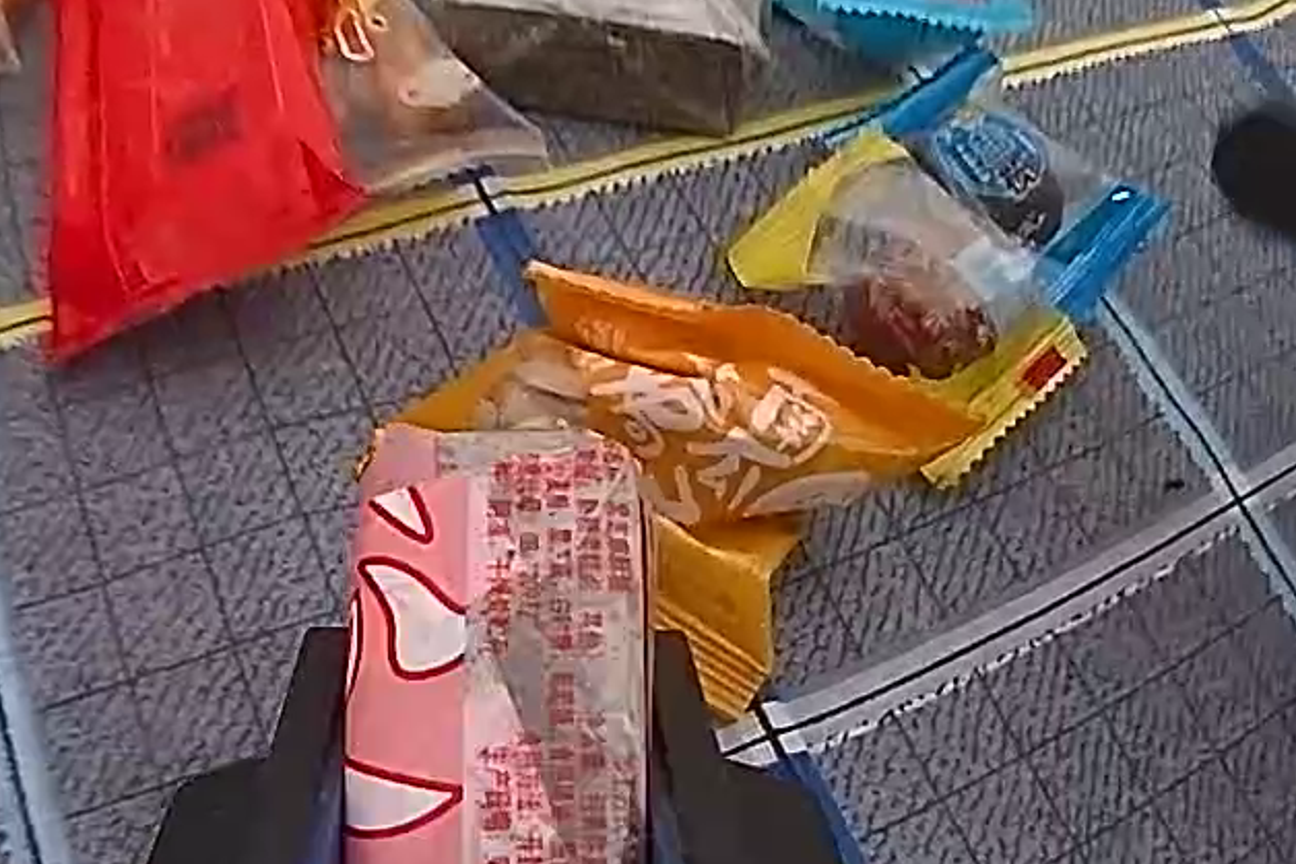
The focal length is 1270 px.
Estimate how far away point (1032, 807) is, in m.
0.171
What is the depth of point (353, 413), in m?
0.204
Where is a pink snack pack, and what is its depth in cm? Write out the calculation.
Pixel: (502, 549)
Endpoints: (345, 714), (644, 721)
Size in the image = √((644 - 345)² + (721 - 714)²) = 299 px
Physical size ≈ 2.4 cm
Depth = focal length · physical size / size in the image = 1270 · 2.4 / 299 = 10.2 cm
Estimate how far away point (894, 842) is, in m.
0.167
